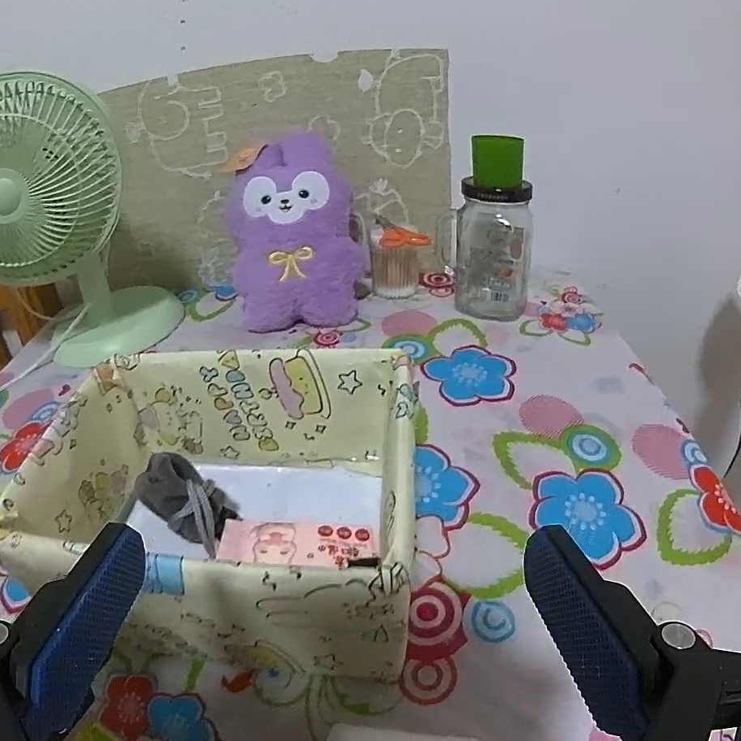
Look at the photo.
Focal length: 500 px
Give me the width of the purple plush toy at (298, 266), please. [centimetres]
12.2 cm
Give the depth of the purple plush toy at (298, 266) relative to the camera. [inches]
19.4 in
